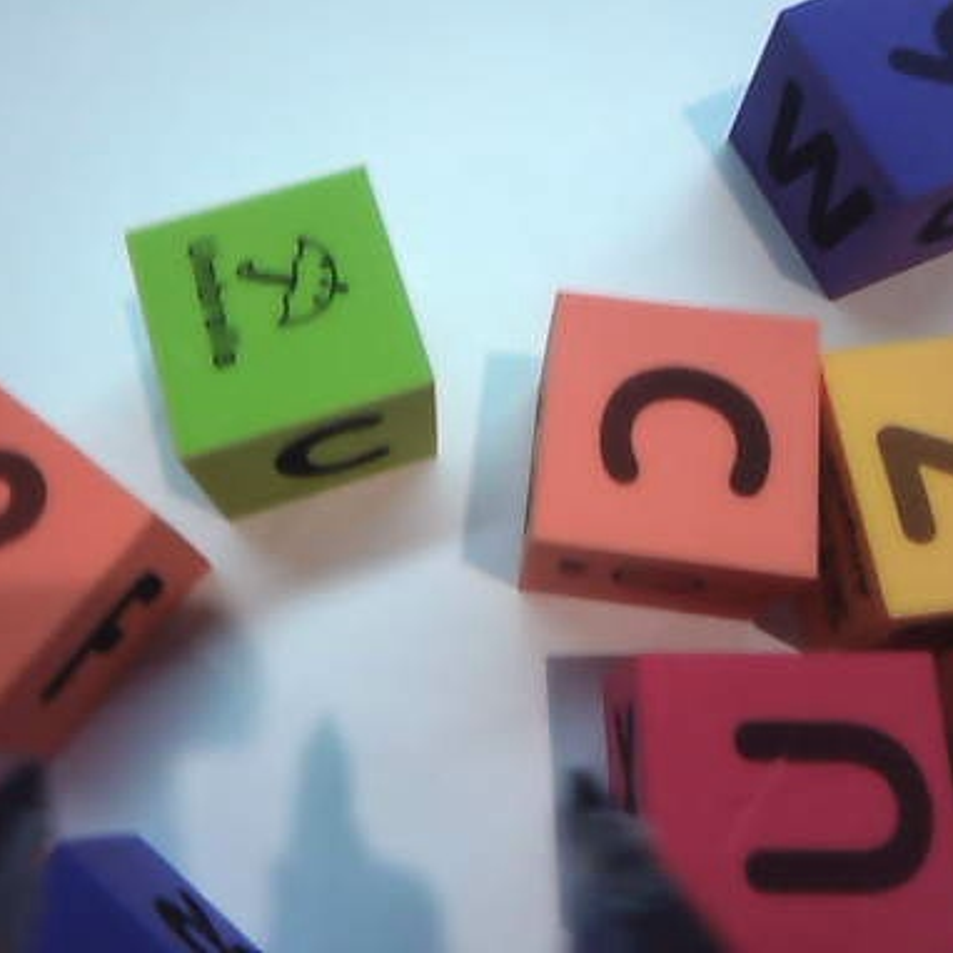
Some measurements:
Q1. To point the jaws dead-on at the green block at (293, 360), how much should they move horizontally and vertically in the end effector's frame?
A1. Left 0.015 meters, down 0.027 meters

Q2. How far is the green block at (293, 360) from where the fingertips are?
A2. Approximately 0.130 meters

